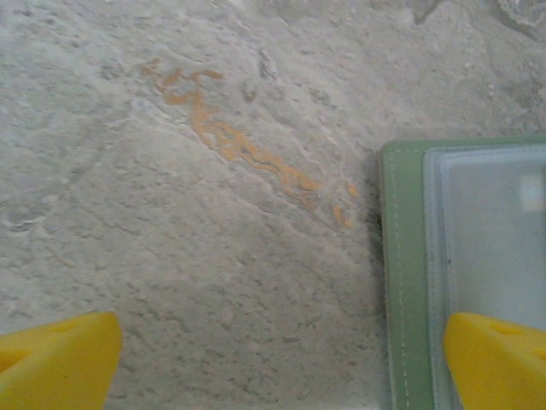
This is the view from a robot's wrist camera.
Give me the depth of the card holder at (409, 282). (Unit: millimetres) About 100 millimetres.
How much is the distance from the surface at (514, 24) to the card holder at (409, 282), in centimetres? I get 10 centimetres.
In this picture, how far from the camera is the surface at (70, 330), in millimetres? Approximately 77 millimetres.
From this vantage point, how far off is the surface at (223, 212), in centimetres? Its depth is about 11 centimetres.
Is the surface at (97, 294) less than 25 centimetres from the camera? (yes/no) yes
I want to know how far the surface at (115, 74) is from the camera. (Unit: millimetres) Around 113 millimetres.
